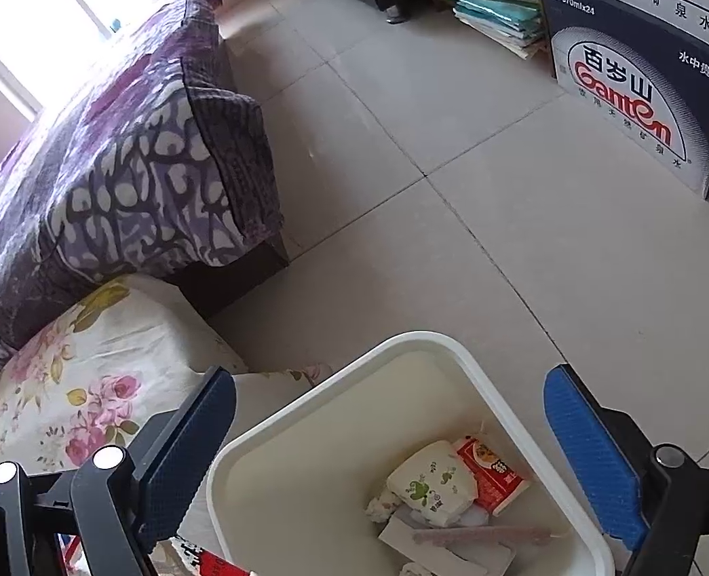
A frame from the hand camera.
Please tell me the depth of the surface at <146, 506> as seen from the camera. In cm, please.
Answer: 6.8 cm
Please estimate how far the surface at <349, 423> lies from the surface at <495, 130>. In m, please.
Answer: 0.581 m
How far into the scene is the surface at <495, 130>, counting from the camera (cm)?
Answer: 66.9 cm
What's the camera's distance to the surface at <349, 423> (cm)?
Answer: 30.6 cm
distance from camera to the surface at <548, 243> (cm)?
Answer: 53.6 cm
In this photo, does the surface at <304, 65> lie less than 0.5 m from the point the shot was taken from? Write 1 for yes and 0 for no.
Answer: 0
